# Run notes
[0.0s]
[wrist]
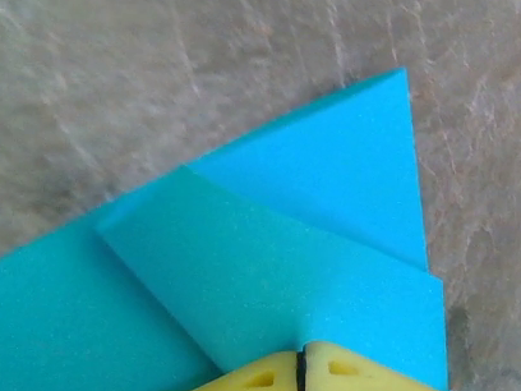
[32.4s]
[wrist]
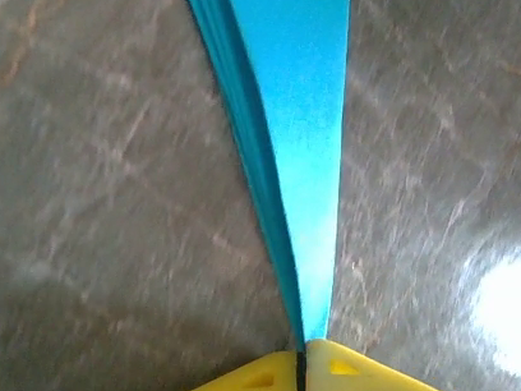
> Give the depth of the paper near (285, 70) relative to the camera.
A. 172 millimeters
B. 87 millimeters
B
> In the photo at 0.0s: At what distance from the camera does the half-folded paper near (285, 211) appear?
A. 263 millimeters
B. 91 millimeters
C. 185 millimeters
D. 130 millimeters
B
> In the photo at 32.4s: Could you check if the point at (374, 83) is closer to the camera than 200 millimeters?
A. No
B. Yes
B
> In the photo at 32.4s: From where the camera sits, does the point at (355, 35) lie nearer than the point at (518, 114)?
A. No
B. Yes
B
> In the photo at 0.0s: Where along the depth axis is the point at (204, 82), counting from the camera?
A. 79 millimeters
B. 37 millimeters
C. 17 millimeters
A
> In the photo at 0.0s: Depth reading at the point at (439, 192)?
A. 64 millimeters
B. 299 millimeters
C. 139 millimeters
C
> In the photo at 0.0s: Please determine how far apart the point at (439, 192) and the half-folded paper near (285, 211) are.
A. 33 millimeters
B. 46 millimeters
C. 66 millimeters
C
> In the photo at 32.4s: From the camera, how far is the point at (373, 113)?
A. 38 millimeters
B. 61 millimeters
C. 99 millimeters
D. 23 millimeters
C
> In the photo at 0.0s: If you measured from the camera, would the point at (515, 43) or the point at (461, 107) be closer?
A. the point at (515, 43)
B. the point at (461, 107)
B
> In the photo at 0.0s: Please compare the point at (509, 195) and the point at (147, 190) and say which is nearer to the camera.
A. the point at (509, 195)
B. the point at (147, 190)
B
